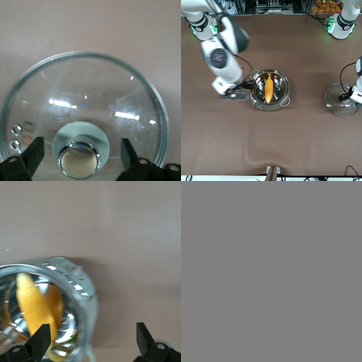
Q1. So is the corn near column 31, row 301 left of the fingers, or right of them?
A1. left

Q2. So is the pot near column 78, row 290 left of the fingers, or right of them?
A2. left

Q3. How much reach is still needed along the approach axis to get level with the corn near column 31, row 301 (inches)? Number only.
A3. 3.6

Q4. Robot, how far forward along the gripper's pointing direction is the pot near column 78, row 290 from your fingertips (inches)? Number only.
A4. 3.6

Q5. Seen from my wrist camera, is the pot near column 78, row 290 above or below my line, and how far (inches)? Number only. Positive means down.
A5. -0.7

